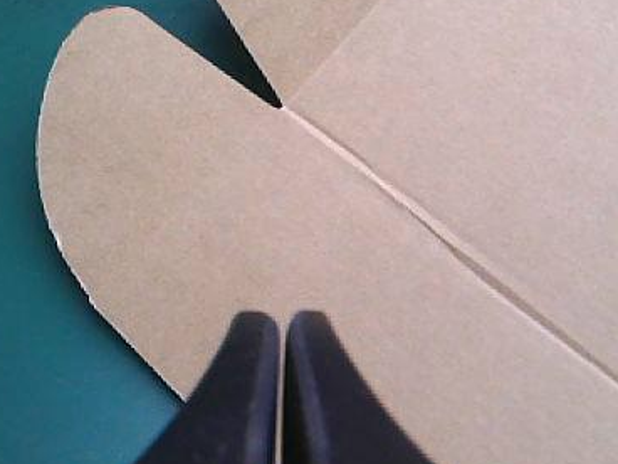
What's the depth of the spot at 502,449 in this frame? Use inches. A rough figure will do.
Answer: 10 in.
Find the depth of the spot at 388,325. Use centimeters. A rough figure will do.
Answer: 27 cm.
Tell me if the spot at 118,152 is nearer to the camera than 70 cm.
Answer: Yes.
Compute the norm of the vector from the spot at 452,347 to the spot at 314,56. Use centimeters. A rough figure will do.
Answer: 12 cm.
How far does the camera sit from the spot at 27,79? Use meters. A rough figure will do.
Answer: 0.36 m.
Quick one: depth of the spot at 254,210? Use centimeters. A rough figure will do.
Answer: 30 cm.
